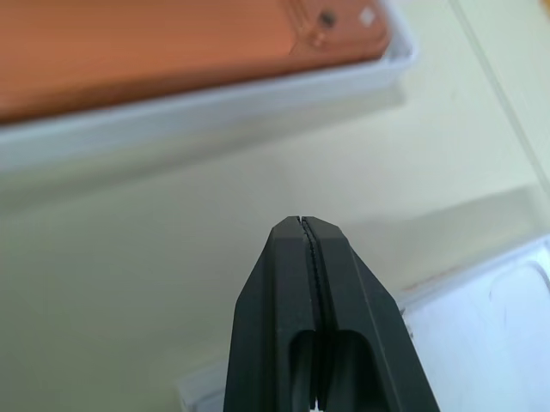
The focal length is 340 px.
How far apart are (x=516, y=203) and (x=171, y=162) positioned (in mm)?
164

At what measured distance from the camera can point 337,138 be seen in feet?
0.449

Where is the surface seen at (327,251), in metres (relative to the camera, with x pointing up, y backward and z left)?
(-0.010, -0.074, -0.012)

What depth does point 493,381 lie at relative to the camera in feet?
0.393

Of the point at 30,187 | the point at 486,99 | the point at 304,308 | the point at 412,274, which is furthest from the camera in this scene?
the point at 486,99

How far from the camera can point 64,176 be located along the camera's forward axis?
0.097m

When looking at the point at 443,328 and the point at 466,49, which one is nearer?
the point at 443,328

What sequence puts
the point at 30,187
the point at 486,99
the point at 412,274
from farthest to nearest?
the point at 486,99
the point at 412,274
the point at 30,187

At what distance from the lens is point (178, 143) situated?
0.363ft

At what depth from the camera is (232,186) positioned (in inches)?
4.53

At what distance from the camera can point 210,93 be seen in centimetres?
11.1

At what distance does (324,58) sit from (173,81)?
0.056 m

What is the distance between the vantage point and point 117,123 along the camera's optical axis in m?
0.101

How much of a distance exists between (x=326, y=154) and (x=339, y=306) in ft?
0.267

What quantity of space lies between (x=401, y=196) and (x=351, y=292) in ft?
0.286

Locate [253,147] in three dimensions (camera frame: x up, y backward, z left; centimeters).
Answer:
(2.1, -12.1, 0.6)

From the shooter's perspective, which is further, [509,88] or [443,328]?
[509,88]

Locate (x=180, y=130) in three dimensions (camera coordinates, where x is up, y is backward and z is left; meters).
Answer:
(0.025, -0.111, 0.030)

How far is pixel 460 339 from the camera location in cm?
12.0

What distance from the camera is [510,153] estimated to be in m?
0.177

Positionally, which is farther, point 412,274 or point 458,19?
point 458,19

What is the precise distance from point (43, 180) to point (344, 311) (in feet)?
0.289
